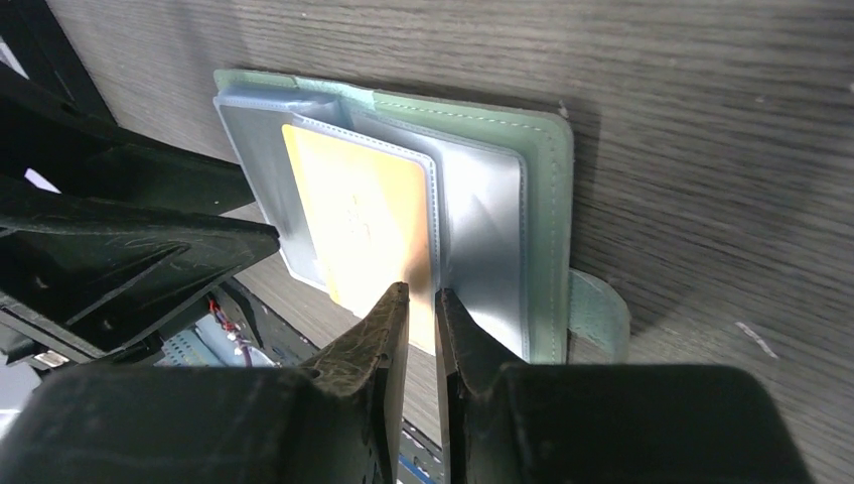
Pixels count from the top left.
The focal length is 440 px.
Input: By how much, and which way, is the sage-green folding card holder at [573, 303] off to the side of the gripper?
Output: Roughly 0.042 meters to the right for the sage-green folding card holder.
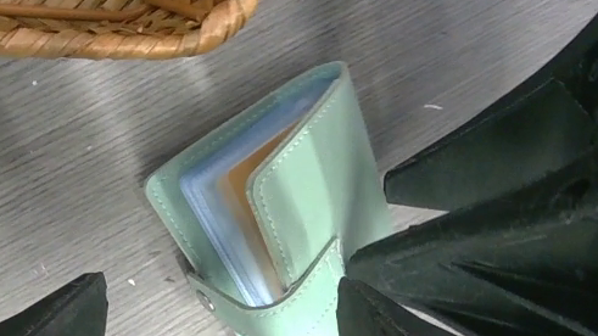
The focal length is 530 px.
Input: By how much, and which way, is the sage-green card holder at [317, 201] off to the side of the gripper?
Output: Roughly 0.033 meters to the right for the sage-green card holder.
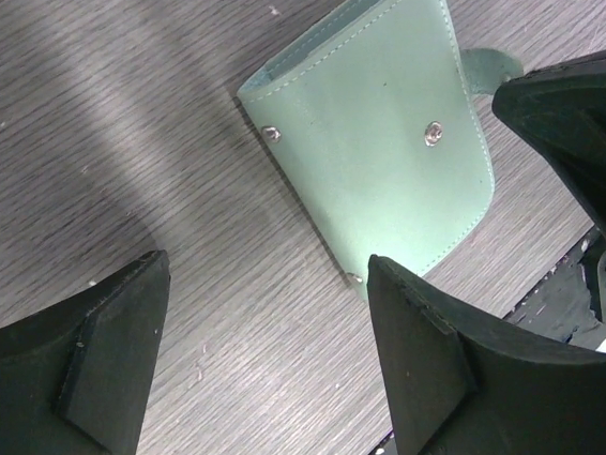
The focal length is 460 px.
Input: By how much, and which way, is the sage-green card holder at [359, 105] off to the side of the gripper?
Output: Roughly 0.031 meters to the right for the sage-green card holder.
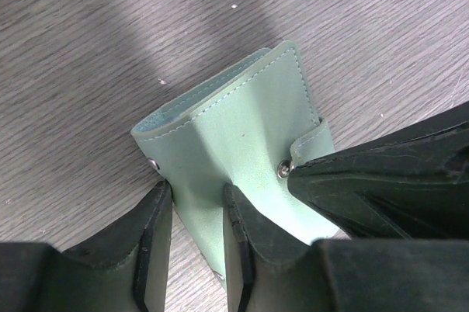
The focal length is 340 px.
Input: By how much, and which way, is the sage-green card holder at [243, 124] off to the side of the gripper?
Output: Roughly 0.020 meters to the right for the sage-green card holder.
